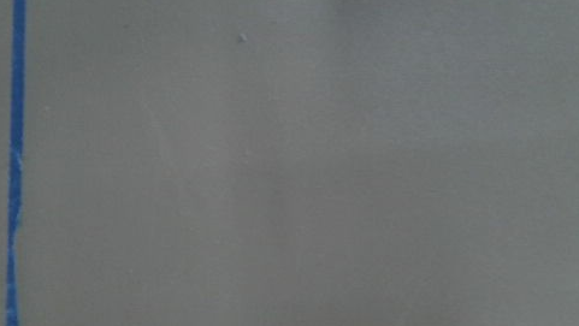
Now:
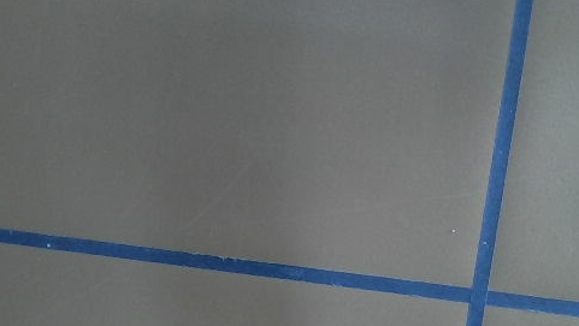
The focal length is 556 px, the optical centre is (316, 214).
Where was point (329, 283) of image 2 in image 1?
out of view
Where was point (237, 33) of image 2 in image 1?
[362, 170]
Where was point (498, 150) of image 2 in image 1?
out of view
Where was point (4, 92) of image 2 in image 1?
[118, 280]
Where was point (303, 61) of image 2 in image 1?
[446, 187]
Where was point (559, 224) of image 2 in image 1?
out of view
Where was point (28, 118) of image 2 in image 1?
[146, 305]
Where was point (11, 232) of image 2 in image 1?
out of view
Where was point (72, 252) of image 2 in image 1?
out of view
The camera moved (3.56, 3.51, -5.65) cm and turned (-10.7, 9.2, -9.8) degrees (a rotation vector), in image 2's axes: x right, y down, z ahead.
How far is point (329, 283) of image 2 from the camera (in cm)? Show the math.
In image 1: out of view, so can't triangulate
Estimated depth ≈ 36.6 cm
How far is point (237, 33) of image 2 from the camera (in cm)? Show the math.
In image 1: (362, 170)
Lens distortion: small
With the camera's turn undone = (362, 170) rotated by (10.7, -9.2, 9.8) degrees = (289, 64)
Parallax in x = 289 - 237 = 52 px
Pixels from centre = 289 - 316 = -27 px
Depth = (focal length · move right - pixels from centre · move ahead) / parallax = (556 · 3.56 - (-27) · (-5.65)) / 52 = (1979.36 - 152.55) / 52 = 1826.81 / 52 = 35.1 cm
